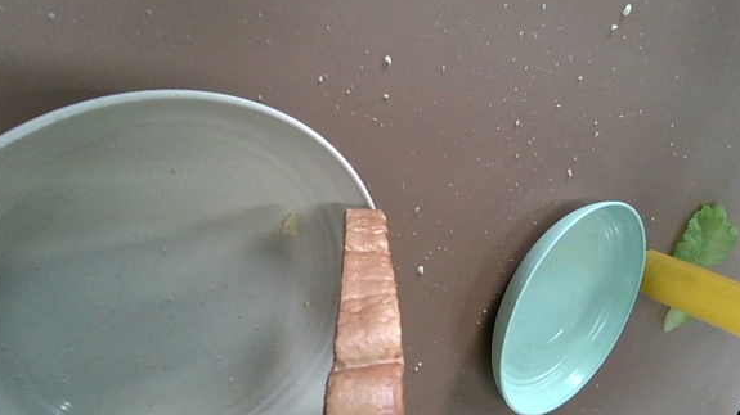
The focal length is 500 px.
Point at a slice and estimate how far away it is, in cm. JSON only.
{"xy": [367, 319], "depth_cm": 14.3}
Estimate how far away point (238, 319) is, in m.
0.25
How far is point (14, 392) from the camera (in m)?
0.19
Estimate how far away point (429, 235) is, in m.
0.32
